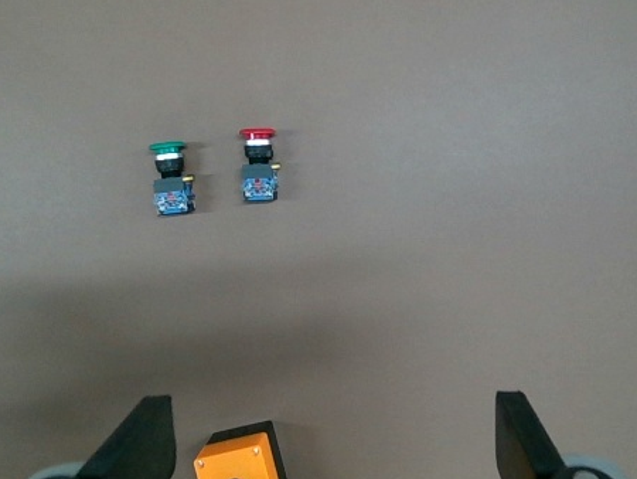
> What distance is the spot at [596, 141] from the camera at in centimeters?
Looking through the camera, the spot at [596, 141] is about 57 centimeters away.
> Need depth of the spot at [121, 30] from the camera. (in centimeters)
Measured from the camera, the spot at [121, 30] is 62 centimeters away.
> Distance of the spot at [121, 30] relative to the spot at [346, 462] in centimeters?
The actual distance between the spot at [346, 462] and the spot at [121, 30] is close to 55 centimeters.
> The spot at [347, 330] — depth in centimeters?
In this image, the depth of the spot at [347, 330] is roughly 63 centimeters.
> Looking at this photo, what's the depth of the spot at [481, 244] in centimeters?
The spot at [481, 244] lies at roughly 60 centimeters from the camera.
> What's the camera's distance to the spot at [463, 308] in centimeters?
The z-distance from the camera to the spot at [463, 308] is 61 centimeters.
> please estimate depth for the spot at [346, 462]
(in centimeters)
In camera coordinates, the spot at [346, 462] has a depth of 64 centimeters.
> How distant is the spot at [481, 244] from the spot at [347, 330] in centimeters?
A string stretched from the spot at [347, 330] to the spot at [481, 244] would measure 18 centimeters.
